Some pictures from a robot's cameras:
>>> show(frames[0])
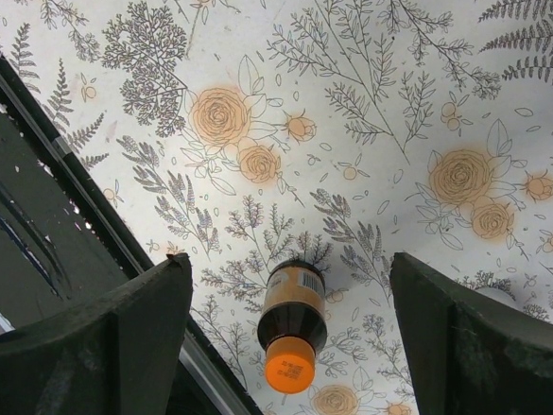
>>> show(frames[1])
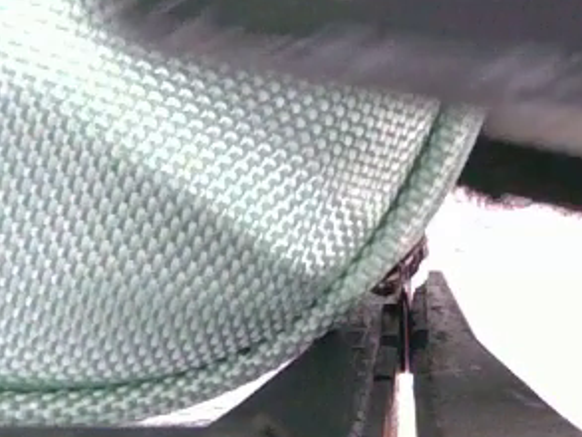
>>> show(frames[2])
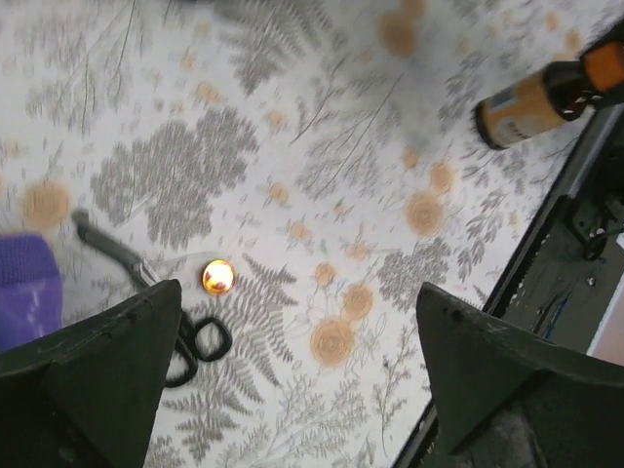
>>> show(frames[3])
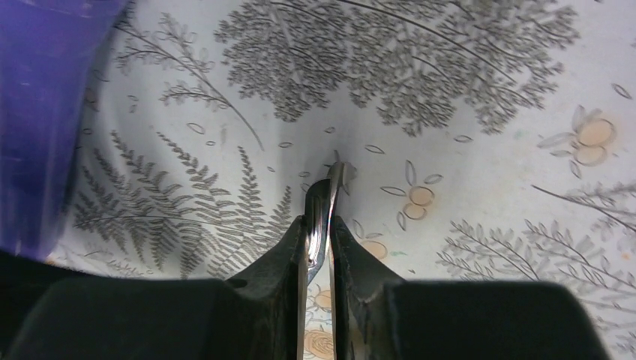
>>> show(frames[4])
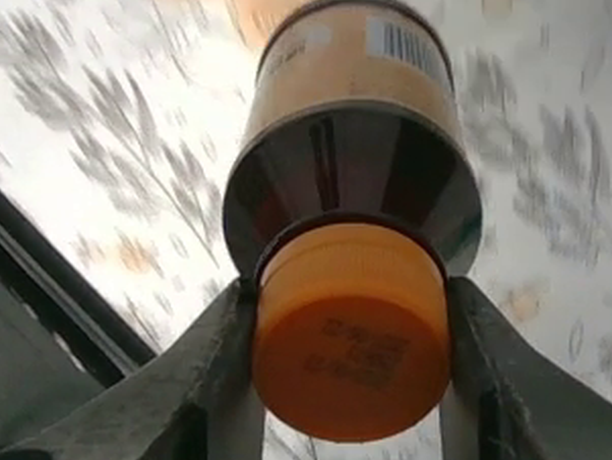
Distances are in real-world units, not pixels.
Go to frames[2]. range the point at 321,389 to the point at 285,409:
3.4 centimeters
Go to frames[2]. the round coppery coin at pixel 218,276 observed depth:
31.4 centimeters
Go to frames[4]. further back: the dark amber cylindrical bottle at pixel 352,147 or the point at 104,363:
The point at 104,363
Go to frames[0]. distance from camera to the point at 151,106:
28.4 centimeters
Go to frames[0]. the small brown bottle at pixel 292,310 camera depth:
25.1 centimeters
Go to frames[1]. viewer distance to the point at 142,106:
9.5 centimeters
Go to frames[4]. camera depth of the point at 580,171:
26.7 centimeters
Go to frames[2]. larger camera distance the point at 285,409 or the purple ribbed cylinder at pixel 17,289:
The point at 285,409
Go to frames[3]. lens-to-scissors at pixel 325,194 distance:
14.6 centimeters
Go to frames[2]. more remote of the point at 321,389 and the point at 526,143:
The point at 526,143
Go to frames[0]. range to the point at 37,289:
33.7 centimeters
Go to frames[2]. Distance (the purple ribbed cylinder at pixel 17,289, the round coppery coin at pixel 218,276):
12.8 centimeters
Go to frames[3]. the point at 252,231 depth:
16.9 centimeters
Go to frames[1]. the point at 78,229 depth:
10.2 centimeters
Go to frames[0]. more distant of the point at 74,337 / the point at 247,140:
The point at 247,140
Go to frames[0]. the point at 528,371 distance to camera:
6.0 centimeters
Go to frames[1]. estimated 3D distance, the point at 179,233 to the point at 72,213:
1.2 centimeters
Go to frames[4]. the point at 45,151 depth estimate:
29.7 centimeters
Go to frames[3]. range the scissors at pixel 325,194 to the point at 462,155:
5.8 centimeters
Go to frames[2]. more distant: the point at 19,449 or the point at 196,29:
The point at 196,29
